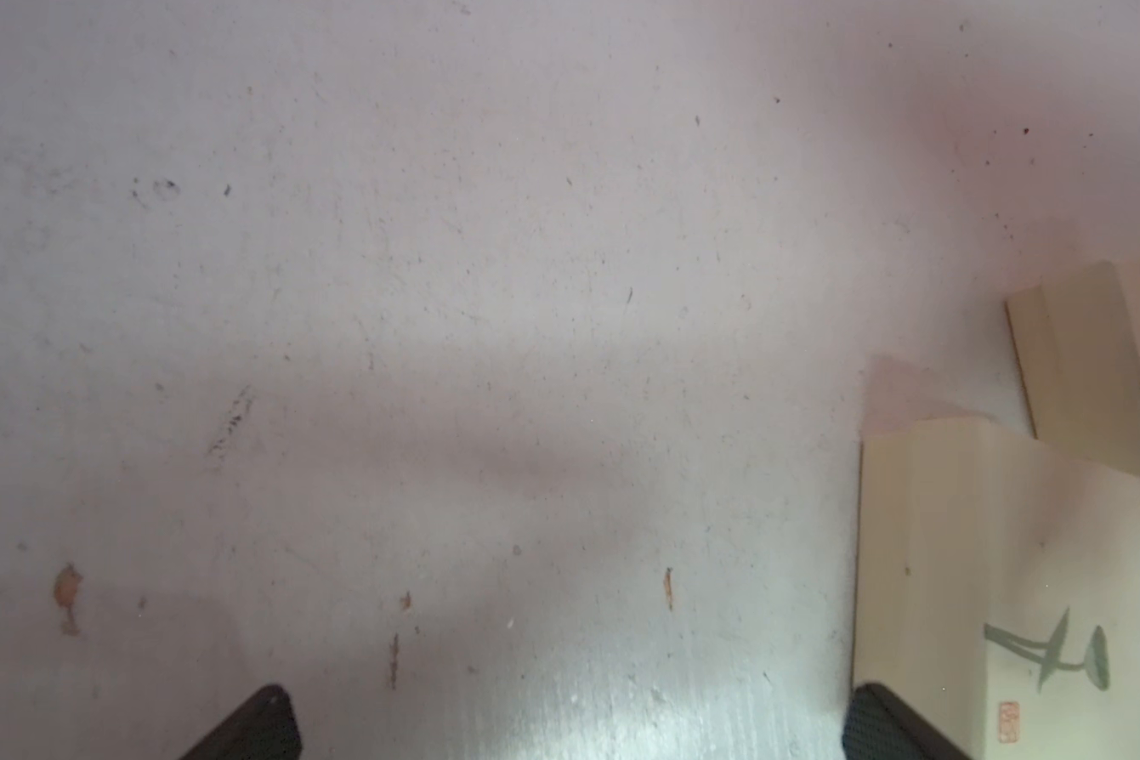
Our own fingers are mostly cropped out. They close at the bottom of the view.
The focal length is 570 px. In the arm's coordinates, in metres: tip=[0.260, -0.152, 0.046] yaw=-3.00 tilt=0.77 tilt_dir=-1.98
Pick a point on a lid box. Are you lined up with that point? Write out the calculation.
Lid box: pixel (1005, 604)
Spot straight below the gripper: (497, 668)
Gap right in the image ≈ 0.122 m
Gap up in the image ≈ 0.010 m
Image right, in the arm's axes = (cos(yaw), sin(yaw)) = (cos(-3.00), sin(-3.00)) = (-0.990, -0.141)
Image up, in the arm's axes = (-sin(yaw), cos(yaw)) = (0.141, -0.990)
Move = gap right × image right + gap up × image up = 0.122 × (-0.990, -0.141) + 0.010 × (0.141, -0.990) = (-0.119, -0.027) m
Goal = tip + move = (0.260, -0.152) + (-0.119, -0.027) = (0.141, -0.179) m
Distance to move = √((-0.119)² + (-0.027)²) = 0.122 m
Lined up (within 0.02 m)? 0.122 ≥ 0.02, so no
